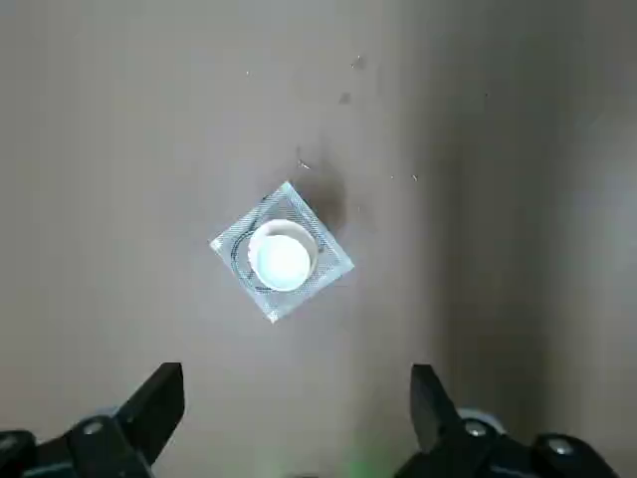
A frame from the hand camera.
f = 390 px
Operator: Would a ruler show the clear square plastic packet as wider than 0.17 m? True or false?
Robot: False
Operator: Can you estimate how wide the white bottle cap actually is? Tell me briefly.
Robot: It measures about 0.084 m.
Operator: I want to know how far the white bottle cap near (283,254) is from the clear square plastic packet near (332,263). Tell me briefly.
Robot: Roughly 0.061 m in a straight line.
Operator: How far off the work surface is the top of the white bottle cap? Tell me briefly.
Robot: Its top is 0.156 m up.
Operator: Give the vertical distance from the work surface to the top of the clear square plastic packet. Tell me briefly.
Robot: Its top is 0.134 m up.
